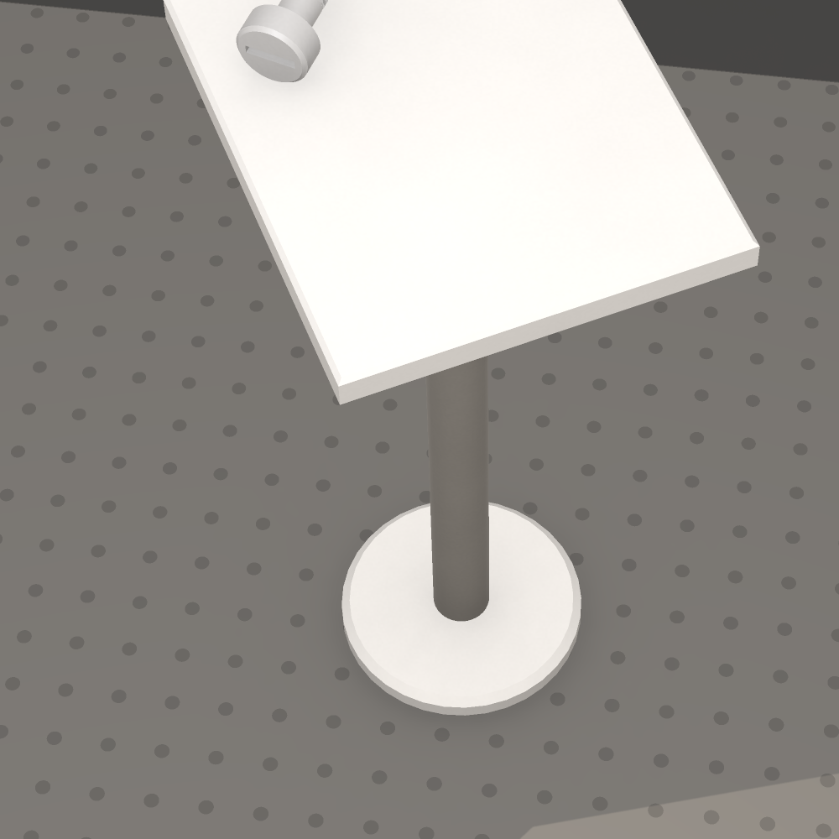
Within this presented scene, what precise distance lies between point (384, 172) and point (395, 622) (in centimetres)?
18.5

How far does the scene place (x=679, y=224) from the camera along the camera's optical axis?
55.6 cm

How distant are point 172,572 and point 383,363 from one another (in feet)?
0.70

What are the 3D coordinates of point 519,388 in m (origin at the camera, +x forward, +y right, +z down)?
(0.768, 0.026, -0.008)

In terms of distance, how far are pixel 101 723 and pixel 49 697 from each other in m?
0.01

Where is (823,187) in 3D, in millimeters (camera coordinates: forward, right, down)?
(802, 109, -62)

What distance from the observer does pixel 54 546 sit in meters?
0.74

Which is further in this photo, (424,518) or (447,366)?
(424,518)

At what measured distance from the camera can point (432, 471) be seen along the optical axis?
672mm

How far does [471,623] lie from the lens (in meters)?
0.72

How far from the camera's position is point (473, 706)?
28.01 inches

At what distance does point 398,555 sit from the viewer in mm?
732

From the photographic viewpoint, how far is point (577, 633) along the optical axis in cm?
72.6

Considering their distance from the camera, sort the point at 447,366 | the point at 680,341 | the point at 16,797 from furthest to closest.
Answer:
the point at 680,341
the point at 16,797
the point at 447,366

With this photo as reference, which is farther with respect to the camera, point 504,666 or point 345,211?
point 504,666

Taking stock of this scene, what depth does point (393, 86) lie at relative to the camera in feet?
1.89

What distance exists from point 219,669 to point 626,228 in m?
0.21

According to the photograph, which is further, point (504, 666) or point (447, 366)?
point (504, 666)

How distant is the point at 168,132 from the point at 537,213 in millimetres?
278

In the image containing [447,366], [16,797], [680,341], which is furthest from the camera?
[680,341]

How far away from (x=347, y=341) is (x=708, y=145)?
0.950 feet

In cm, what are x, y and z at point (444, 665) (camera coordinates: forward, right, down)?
(71.5, 0.6, 5.9)

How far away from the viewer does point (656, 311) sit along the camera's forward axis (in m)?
0.78
